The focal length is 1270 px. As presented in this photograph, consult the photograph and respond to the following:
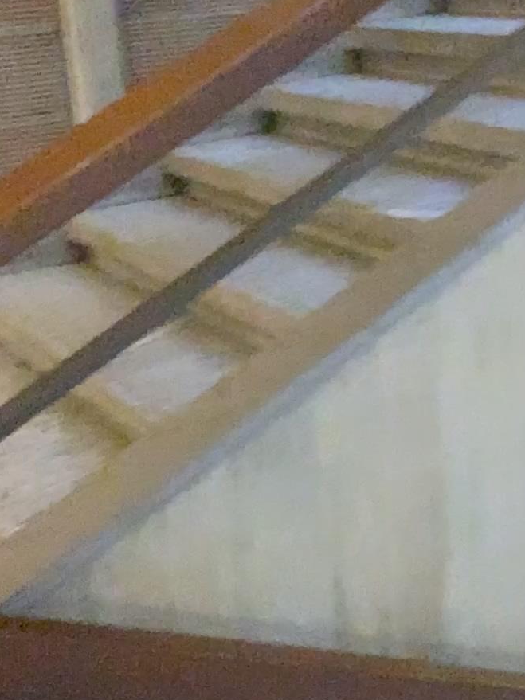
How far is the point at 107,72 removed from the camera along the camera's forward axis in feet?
12.6

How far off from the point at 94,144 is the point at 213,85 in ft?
0.51

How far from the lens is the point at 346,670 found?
1.58 metres

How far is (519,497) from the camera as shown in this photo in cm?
188

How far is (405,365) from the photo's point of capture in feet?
5.58

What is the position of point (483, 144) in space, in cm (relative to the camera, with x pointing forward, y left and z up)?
(270, -47, 44)

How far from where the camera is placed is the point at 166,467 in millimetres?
1596

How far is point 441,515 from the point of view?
1801 mm

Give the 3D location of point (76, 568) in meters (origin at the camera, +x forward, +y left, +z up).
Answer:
(1.53, 0.22, -0.26)

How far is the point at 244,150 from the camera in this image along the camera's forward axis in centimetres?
369

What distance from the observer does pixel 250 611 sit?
5.54 ft

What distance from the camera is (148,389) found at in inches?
101

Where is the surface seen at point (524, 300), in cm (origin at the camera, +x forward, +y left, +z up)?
(178, -37, 7)
